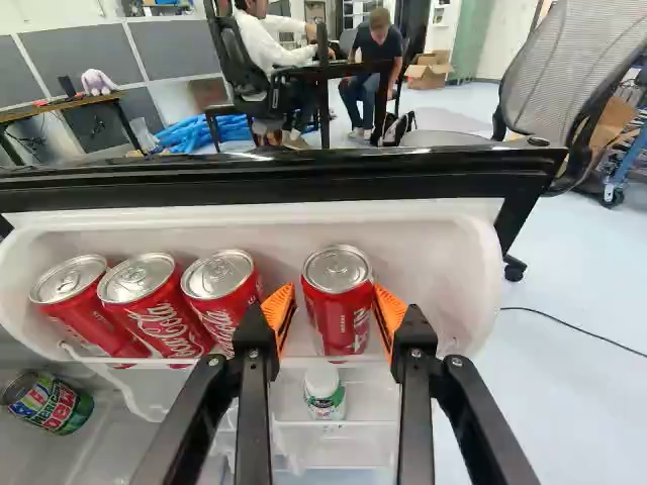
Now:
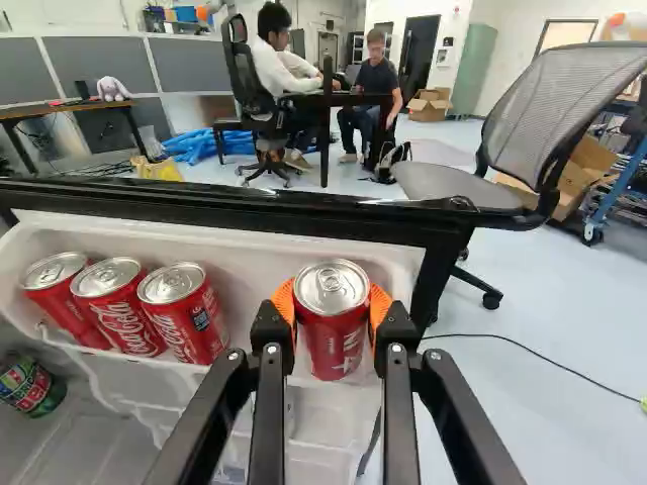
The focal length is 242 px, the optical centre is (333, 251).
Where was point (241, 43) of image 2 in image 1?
[226, 18]
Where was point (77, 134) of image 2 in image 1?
[68, 134]
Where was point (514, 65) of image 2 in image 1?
[516, 19]
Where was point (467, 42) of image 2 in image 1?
[465, 0]
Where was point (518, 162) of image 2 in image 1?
[542, 121]
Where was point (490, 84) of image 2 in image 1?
[492, 43]
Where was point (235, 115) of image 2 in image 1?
[226, 99]
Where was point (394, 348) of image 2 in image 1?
moved
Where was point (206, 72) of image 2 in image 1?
[192, 54]
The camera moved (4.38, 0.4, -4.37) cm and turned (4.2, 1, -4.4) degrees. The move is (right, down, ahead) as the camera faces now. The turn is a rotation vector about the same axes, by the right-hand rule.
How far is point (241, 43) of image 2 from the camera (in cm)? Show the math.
In image 1: (226, 18)
Lens distortion: too large to triangulate
Depth ~ 171.3 cm
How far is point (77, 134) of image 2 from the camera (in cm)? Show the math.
In image 1: (68, 134)
Lens distortion: too large to triangulate
Depth ~ 231.4 cm
